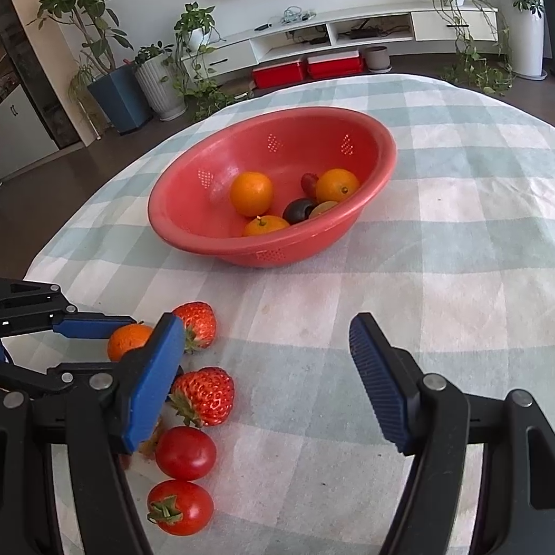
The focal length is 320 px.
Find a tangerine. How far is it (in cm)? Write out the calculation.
Position in the image: (250, 194)
Edges: (229, 194), (273, 194)
Size in pixels = 273 − 229 = 44 px
True size ≈ 3.7 cm
Depth = focal length × true size / size in pixels = 320 × 3.7 / 44 = 26.9 cm
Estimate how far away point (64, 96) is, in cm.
244.4
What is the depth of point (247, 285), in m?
0.23
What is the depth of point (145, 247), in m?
0.31
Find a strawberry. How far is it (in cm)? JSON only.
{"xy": [203, 394], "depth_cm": 14.9}
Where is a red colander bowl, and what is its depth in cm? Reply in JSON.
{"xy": [194, 215], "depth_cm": 27.5}
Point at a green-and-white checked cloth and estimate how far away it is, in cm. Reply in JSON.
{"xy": [502, 259], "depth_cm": 17.4}
